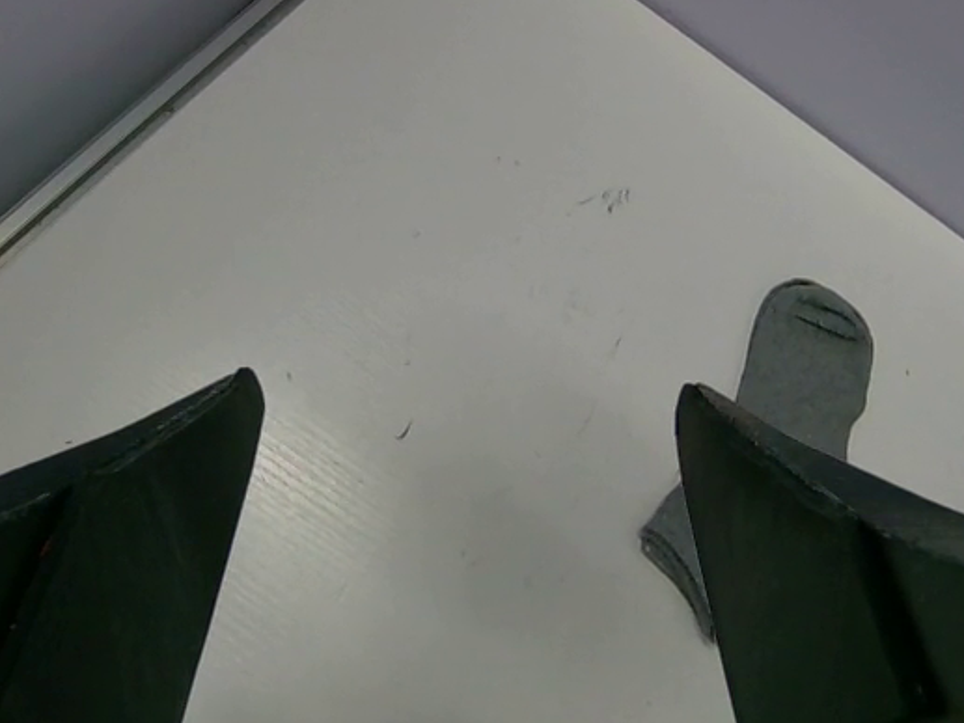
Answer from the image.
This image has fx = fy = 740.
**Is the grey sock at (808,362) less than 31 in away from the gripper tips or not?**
Yep.

